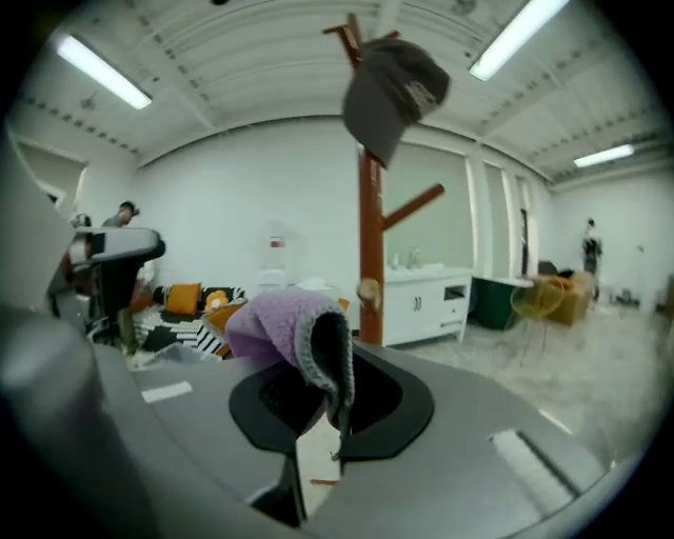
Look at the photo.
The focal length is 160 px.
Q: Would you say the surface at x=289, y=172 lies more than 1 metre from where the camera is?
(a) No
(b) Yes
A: (b)
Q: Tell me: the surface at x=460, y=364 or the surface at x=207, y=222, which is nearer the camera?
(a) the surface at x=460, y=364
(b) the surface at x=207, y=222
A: (a)
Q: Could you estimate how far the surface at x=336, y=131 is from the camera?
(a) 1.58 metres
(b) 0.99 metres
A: (a)
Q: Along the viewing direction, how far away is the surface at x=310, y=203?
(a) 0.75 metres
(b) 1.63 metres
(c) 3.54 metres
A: (b)
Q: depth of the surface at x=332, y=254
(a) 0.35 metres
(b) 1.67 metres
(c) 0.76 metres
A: (b)
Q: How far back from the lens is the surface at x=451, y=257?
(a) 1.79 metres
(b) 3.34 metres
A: (a)
